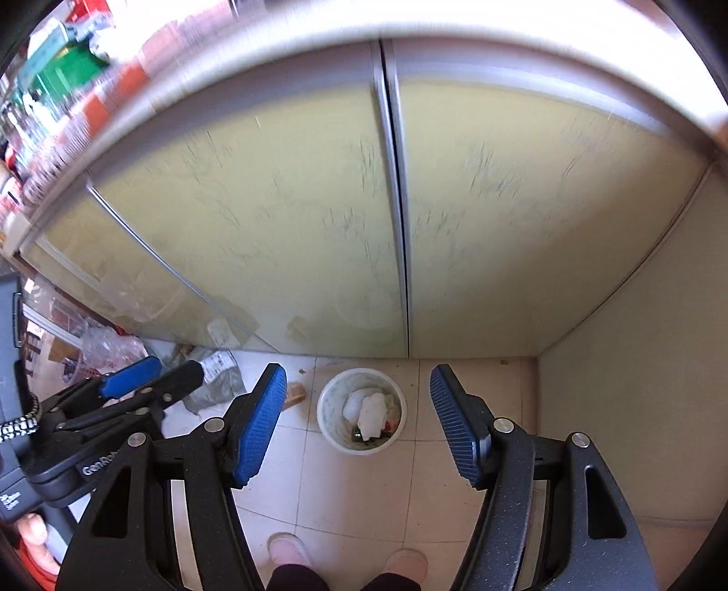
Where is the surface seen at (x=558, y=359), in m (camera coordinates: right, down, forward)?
(0.406, 0.120, 0.448)

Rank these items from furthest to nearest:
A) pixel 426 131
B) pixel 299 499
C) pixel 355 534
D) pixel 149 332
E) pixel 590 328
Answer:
pixel 149 332 → pixel 299 499 → pixel 355 534 → pixel 590 328 → pixel 426 131

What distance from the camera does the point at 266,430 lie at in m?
0.09

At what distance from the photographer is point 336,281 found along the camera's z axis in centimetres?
30.6

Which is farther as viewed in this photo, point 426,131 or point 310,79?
point 426,131

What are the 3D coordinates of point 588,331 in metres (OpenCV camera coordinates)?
(0.382, 0.051, 0.341)

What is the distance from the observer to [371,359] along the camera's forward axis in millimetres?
636

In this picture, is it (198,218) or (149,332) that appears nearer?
(198,218)

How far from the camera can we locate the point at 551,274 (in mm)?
244

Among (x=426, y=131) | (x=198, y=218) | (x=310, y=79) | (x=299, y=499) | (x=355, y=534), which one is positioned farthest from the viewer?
(x=299, y=499)

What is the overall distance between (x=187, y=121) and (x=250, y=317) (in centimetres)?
34.2

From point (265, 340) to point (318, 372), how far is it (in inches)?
6.36

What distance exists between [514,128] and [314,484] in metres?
0.69

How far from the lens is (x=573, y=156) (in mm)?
123

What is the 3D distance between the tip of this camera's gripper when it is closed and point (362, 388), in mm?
455

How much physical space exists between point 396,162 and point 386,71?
0.06 m

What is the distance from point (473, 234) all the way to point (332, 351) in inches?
16.84

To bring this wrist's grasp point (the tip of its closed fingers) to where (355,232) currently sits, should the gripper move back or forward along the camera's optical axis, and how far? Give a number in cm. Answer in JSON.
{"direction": "forward", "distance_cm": 10.2}

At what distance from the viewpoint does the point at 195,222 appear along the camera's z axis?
0.737 feet

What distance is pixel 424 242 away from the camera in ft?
0.76

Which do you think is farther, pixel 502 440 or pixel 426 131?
pixel 426 131

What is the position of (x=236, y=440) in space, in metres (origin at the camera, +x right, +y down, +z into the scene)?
(-0.034, 0.040, 0.068)

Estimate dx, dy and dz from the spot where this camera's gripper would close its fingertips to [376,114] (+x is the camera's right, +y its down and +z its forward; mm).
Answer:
(10, -140, 2)

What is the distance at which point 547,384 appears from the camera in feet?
1.60

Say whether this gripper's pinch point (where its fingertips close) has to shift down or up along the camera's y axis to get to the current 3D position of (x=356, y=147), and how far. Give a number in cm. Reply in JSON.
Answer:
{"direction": "up", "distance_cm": 13.1}

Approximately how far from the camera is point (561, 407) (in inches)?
16.27

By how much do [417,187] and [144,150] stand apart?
0.20 metres
